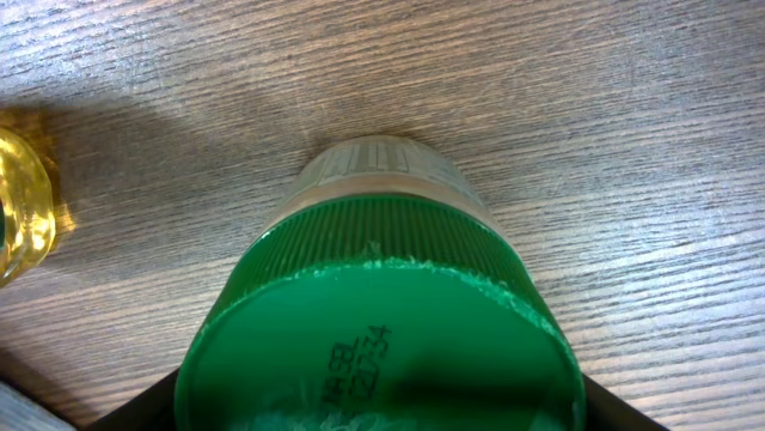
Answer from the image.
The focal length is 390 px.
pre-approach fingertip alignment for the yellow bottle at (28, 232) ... Left by 0.115m, then up by 0.013m.
